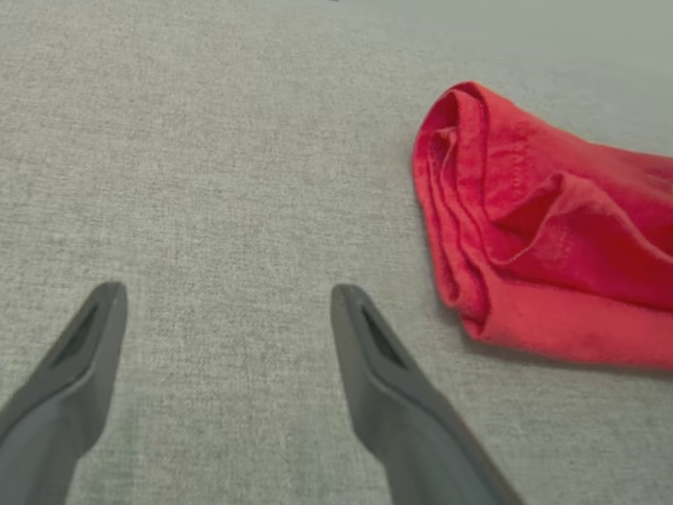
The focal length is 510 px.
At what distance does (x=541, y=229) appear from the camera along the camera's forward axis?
0.189 metres

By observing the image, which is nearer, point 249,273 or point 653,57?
point 249,273

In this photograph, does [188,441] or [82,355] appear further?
[188,441]

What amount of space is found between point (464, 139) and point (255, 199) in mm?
84

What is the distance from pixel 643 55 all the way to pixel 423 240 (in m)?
0.817

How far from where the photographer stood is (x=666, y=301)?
202 millimetres

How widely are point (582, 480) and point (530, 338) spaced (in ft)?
0.142

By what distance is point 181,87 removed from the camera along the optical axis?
0.226 metres

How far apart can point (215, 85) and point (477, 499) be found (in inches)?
8.48

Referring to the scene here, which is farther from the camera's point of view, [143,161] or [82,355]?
[143,161]

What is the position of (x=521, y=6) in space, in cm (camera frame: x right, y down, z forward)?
(24.2, -32.9, 75.6)

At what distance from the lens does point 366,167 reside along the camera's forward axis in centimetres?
22.6

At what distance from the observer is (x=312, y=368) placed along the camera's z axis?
15.3 centimetres

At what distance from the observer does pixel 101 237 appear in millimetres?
156

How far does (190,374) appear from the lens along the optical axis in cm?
13.8

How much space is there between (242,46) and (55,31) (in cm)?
9.7

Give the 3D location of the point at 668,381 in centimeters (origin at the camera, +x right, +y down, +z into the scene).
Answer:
(11.3, 4.5, 20.1)

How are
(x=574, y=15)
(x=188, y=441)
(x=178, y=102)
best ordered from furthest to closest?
(x=574, y=15) → (x=178, y=102) → (x=188, y=441)

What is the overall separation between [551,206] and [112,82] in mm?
180

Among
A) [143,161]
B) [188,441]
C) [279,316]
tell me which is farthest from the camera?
[143,161]

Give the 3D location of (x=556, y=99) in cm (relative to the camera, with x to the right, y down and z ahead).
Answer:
(12.8, -9.1, 33.8)

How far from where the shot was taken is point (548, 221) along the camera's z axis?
18.7 cm

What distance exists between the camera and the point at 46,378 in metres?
0.073
